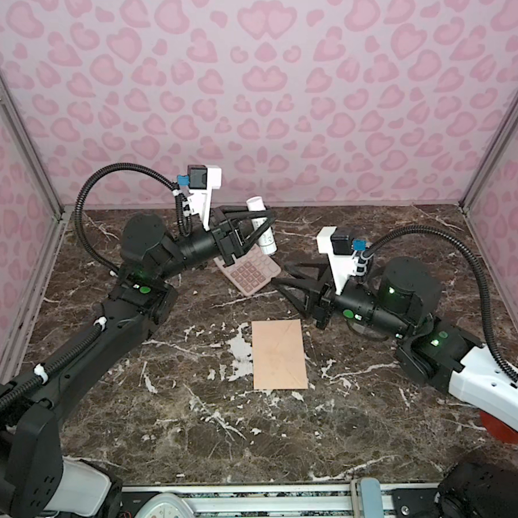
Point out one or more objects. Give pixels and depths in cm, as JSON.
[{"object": "peach envelope", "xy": [280, 362], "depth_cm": 92.9}]
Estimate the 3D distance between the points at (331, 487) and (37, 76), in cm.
105.0
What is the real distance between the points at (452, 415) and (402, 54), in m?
0.77
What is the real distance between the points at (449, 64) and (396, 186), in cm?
36.1
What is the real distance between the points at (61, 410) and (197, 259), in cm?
27.0
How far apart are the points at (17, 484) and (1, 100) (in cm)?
85.2
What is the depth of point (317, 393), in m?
0.89
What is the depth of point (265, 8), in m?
0.88
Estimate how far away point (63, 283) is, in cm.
106.9
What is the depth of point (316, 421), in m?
0.85
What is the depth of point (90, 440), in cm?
83.6
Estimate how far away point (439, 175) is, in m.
1.20
